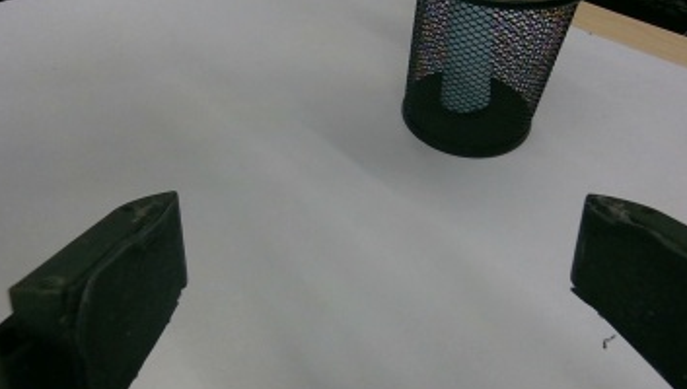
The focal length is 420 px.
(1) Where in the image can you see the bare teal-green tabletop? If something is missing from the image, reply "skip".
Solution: skip
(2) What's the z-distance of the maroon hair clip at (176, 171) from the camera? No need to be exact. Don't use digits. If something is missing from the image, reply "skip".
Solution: skip
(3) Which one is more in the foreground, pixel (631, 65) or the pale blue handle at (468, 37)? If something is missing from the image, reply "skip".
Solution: The pale blue handle at (468, 37).
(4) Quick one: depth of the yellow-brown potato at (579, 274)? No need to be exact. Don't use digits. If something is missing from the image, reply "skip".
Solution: skip
